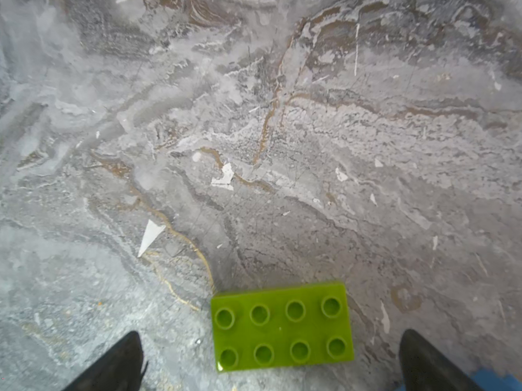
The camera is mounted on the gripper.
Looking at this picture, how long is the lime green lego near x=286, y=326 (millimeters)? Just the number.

63

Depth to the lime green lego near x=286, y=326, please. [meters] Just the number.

0.121

